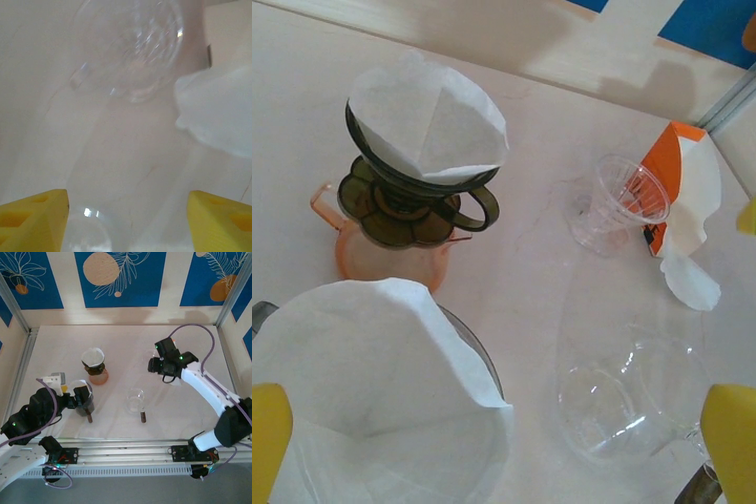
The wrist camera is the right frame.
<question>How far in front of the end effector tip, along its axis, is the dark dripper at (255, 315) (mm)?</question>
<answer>68 millimeters</answer>
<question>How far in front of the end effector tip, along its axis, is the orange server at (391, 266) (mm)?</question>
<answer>263 millimeters</answer>
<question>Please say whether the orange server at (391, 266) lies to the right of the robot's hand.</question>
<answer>no</answer>
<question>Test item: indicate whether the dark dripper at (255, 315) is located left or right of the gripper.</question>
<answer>left</answer>
